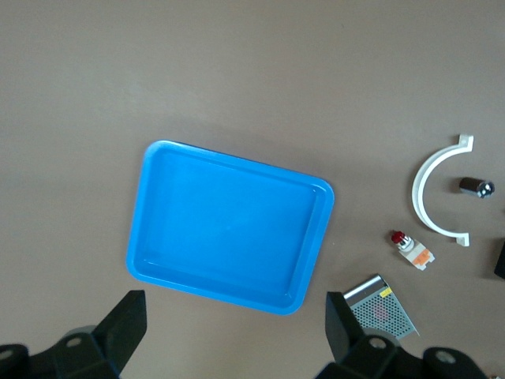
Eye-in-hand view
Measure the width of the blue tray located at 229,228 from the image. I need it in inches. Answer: About 13.1 in
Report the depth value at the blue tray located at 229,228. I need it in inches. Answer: About 22.5 in
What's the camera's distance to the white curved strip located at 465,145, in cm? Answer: About 51.7 cm
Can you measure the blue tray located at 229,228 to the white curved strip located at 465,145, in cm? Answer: About 43.7 cm
